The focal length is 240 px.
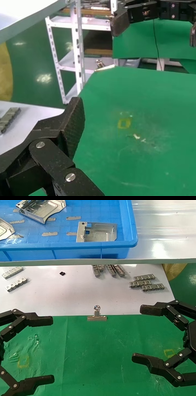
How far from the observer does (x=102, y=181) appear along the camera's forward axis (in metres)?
0.452

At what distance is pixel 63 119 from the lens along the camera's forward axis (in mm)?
133

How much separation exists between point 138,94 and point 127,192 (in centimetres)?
30.2

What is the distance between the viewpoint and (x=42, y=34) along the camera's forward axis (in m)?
3.040

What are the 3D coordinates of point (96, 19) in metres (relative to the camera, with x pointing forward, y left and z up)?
(1.472, 0.007, 0.485)

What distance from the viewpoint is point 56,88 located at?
2088mm

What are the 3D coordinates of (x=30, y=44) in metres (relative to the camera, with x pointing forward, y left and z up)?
(2.793, 0.734, 0.592)

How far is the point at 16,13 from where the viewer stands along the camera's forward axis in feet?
1.517

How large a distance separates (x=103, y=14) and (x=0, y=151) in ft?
3.495

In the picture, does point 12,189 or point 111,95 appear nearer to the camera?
point 12,189

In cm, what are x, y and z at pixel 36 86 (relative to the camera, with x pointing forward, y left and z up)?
(212.4, 50.5, 9.9)

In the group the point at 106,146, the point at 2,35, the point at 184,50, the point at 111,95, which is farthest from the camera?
the point at 184,50

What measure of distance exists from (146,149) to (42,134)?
413mm

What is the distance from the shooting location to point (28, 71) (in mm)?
2337

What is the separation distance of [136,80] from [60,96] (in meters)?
1.336

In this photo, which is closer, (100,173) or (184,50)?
(100,173)

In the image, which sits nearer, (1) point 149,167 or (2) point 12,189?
(2) point 12,189

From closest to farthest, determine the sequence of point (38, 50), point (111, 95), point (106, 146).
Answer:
point (106, 146) → point (111, 95) → point (38, 50)

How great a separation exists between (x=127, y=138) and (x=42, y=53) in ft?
7.416

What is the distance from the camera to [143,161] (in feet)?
1.577

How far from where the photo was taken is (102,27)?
54.60 inches

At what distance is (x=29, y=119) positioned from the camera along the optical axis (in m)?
0.751

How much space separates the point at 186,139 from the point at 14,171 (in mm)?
476
